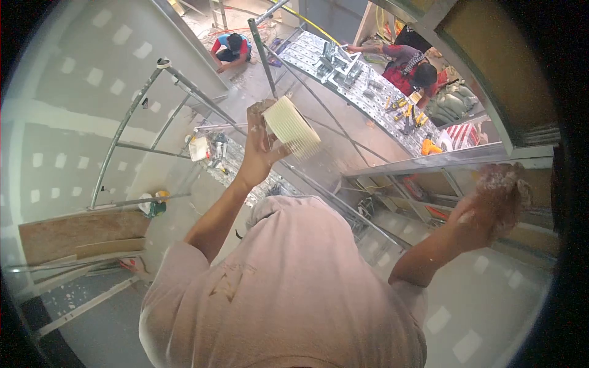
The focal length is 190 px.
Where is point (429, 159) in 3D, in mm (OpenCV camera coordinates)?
(909, -187, 850)

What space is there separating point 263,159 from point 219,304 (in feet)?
0.77

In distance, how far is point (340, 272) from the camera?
0.27 meters

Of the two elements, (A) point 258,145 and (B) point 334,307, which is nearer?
(B) point 334,307

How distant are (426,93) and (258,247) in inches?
68.40

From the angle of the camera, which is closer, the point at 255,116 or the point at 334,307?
the point at 334,307

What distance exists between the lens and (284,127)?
30.0 centimetres

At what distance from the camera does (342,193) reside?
228.3cm

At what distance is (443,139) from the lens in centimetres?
95.7

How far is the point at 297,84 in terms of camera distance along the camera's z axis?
2150 millimetres

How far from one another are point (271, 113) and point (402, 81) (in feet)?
4.89

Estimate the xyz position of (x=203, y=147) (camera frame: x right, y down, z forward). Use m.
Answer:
(-0.642, -0.369, 1.508)

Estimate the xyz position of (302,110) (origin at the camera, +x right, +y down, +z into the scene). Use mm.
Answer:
(318, -1007, 2204)

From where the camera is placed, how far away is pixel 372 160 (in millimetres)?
1917

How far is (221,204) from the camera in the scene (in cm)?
37.4

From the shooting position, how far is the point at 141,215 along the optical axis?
7.490 ft

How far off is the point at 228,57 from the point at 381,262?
2.92 meters

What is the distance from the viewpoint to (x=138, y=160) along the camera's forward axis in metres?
1.84

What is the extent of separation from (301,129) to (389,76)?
1.53m

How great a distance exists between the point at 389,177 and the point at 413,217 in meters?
0.39
